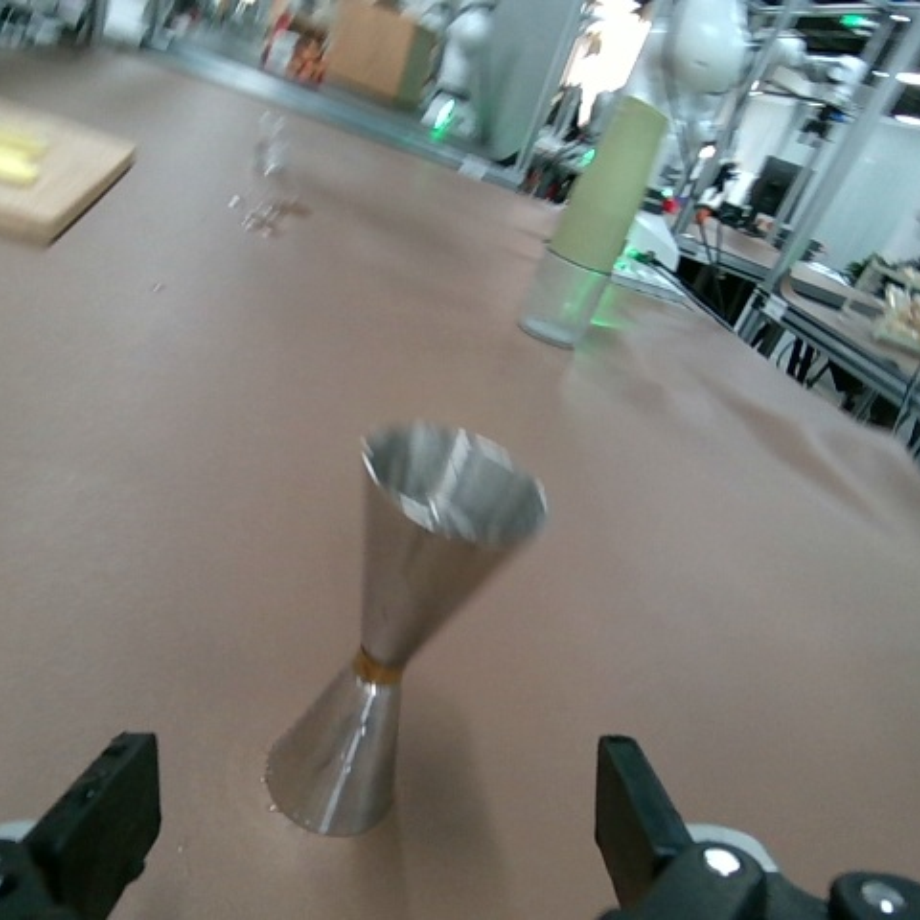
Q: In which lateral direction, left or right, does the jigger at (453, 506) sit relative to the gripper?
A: Right
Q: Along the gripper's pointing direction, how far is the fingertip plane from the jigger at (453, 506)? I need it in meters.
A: Approximately 0.03m
